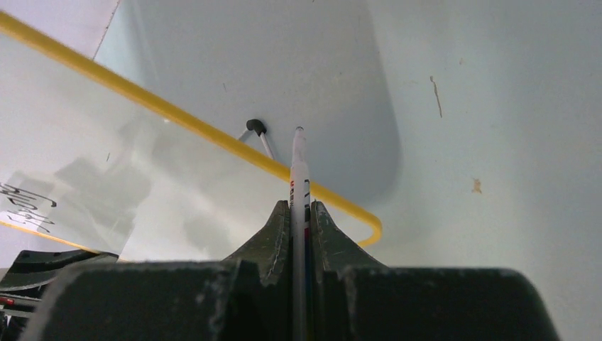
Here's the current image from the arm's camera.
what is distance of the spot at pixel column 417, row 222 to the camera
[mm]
209 mm
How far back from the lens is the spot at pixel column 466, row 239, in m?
0.19 m
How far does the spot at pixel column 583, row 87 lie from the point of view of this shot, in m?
0.14 m
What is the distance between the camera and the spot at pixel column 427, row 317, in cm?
3 cm
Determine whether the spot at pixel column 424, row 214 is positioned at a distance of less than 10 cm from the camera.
No
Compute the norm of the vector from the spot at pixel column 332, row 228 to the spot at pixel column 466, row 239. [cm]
13 cm
